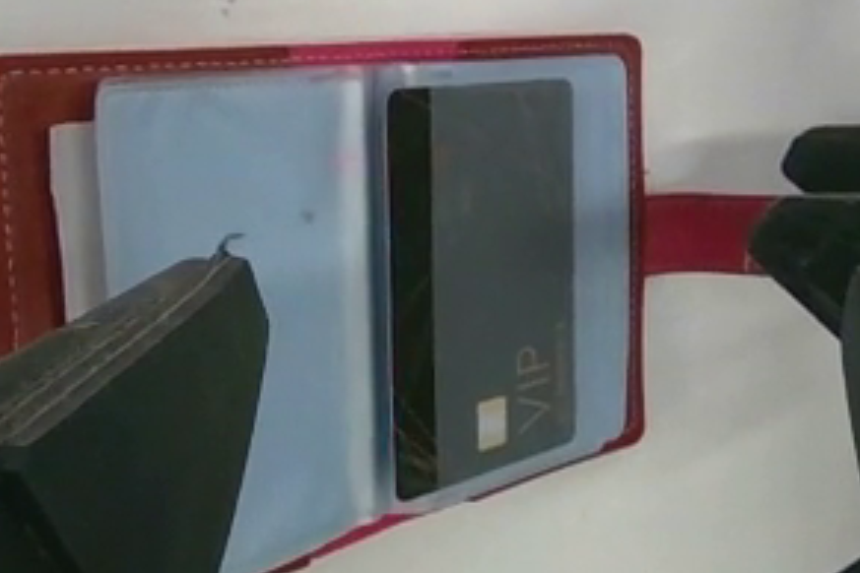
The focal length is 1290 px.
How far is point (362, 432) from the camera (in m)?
0.260
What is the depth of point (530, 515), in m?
0.309
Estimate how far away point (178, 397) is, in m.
0.122
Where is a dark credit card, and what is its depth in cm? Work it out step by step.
Position in the image: (480, 137)
Endpoints: (478, 87), (482, 474)
Size in pixels = sqrt((482 - 478)^2 + (474 - 87)^2) = 387 px
True size: about 8.4 cm
Depth = focal length * true size / size in pixels = 1290 * 8.4 / 387 = 28.0 cm
